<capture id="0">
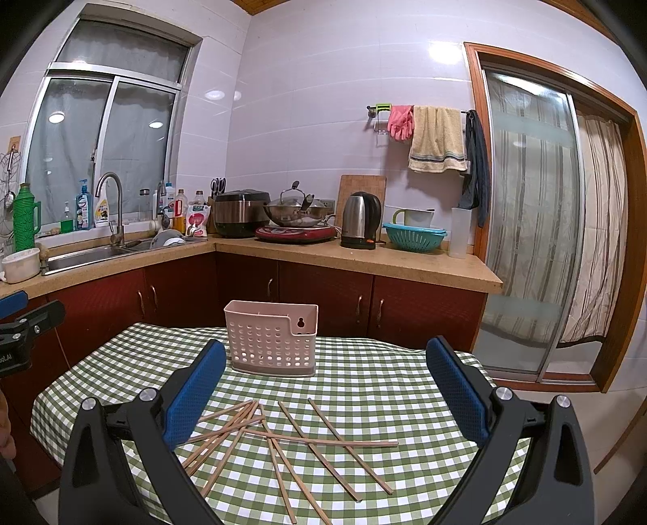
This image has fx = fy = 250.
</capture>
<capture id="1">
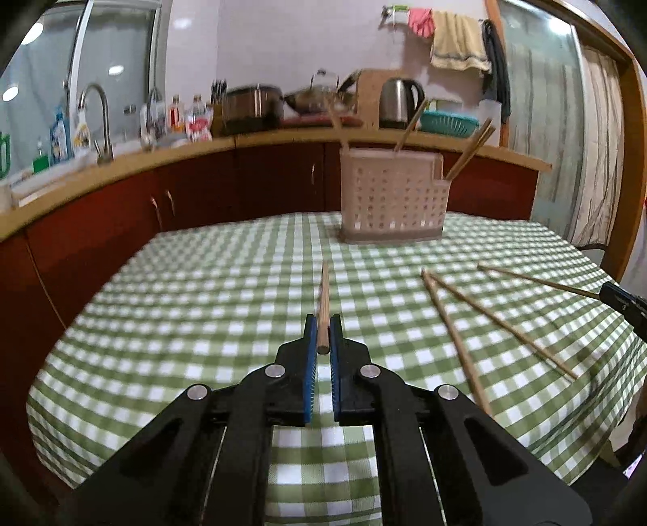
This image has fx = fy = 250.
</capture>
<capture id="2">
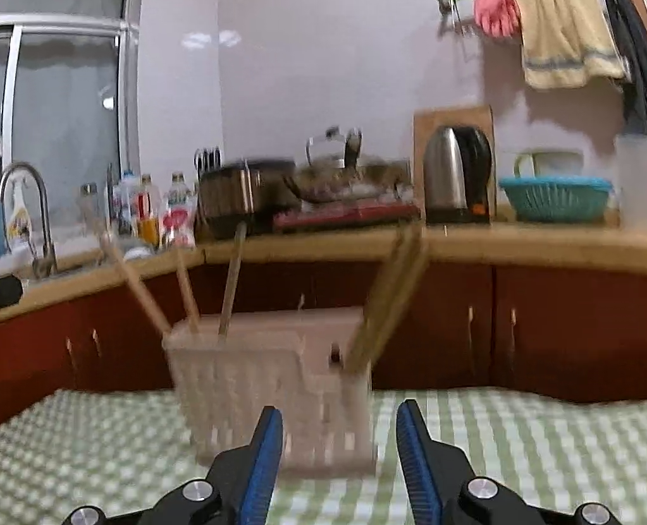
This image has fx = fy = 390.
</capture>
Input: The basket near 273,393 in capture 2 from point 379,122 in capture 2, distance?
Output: 113.7 centimetres.
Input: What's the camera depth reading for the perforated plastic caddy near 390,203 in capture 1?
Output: 36.3 centimetres.
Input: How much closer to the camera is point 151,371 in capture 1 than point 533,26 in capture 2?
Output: 64.0 centimetres.
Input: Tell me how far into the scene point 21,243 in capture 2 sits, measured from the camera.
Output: 105.1 centimetres.
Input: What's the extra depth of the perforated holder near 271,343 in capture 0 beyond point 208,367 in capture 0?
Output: 37.4 centimetres.
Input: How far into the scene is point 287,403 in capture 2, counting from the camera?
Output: 30.7 centimetres.
